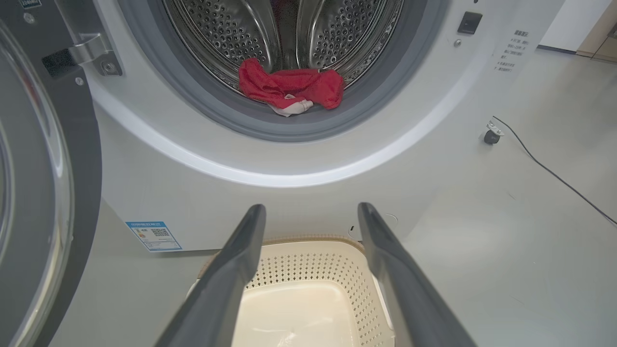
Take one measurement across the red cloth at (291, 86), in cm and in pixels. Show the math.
Actual span: about 15.1 cm
Endpoints: (239, 78), (342, 95)
Apparent span = sqrt((342 - 239)^2 + (95 - 78)^2) = 104 px
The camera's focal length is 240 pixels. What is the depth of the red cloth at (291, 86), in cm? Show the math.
Distance = focal length * actual span / apparent span = 240 * 15.1 / 104 = 34.8 cm
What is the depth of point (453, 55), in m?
0.261
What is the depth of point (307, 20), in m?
0.496
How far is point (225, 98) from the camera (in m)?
0.289
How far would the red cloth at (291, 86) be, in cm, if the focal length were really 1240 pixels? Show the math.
Distance = focal length * actual span / apparent span = 1240 * 15.1 / 104 = 180.0 cm
